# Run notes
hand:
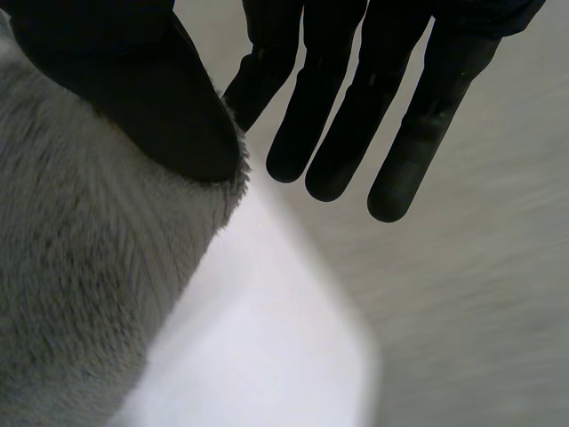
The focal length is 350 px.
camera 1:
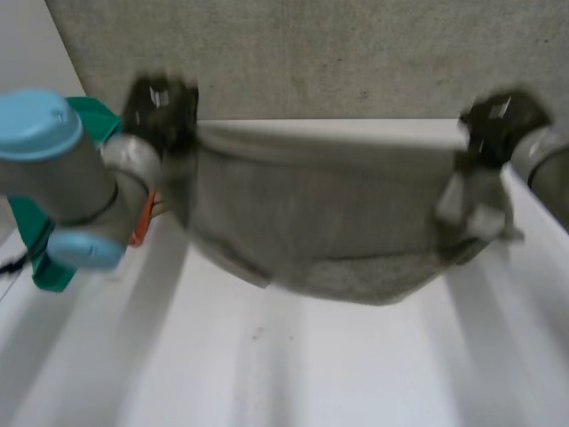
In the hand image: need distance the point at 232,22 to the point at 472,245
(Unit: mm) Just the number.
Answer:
549
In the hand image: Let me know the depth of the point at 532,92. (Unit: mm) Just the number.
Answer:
486
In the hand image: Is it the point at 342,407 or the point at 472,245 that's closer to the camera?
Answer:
point at 342,407
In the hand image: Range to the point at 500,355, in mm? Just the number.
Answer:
577
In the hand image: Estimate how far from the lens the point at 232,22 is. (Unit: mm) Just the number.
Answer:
606
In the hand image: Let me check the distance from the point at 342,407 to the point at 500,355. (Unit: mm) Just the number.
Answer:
300
